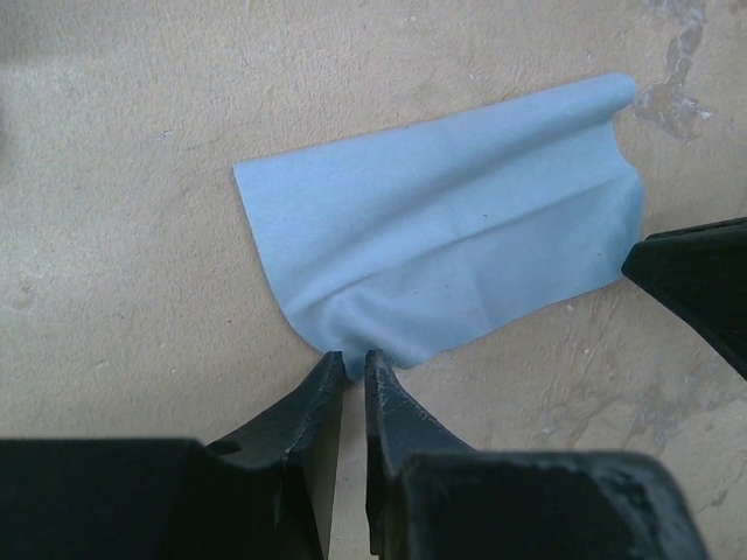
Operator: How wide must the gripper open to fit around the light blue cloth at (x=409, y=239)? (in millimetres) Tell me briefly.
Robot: The light blue cloth at (x=409, y=239): about 76 mm.
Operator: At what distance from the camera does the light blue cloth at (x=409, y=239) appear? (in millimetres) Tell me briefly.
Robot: Around 153 mm.
